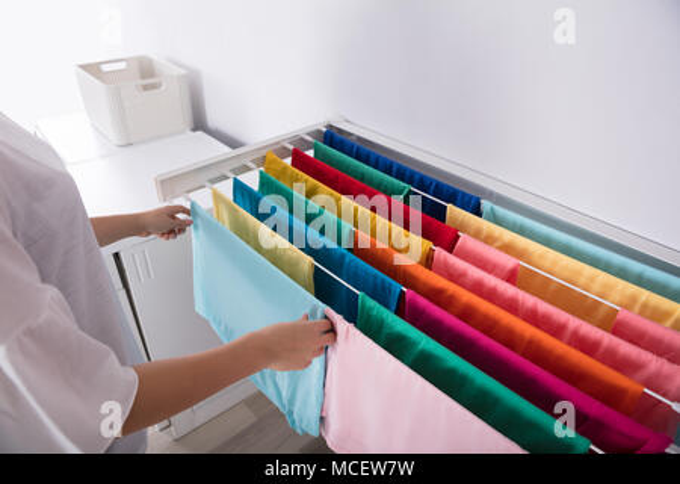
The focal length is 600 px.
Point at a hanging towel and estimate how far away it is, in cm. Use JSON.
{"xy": [510, 330], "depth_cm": 77.7}
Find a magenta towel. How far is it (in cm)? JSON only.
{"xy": [534, 381], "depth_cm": 72.1}
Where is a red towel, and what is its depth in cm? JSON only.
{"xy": [378, 201], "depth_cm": 99.4}
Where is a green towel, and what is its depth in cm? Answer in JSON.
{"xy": [466, 381], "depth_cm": 73.2}
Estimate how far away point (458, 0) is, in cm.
99.3
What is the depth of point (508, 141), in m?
1.029
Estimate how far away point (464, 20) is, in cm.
99.9
